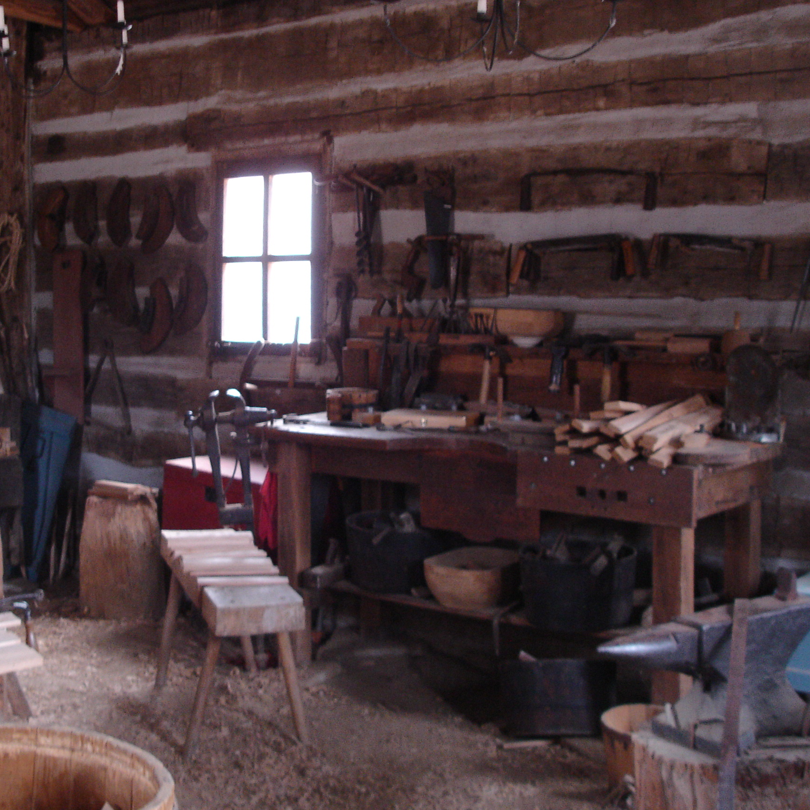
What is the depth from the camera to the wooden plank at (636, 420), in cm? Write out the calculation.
Opposite edges: (601, 432), (674, 403)
Actual size parallel to the image plane ≈ 28.8 cm
Apparent size = √((674 - 601)² + (432 - 403)²) = 79 px
Focal length ≈ 1020 px
Distance = focal length · actual size / apparent size = 1020 · 28.8 / 79 = 371.8 cm
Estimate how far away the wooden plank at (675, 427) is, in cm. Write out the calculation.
Opposite edges: (638, 444), (722, 414)
Actual size parallel to the image plane ≈ 33.1 cm
Apparent size = √((722 - 638)² + (444 - 414)²) = 89 px
Distance = focal length · actual size / apparent size = 1020 · 33.1 / 89 = 379.3 cm
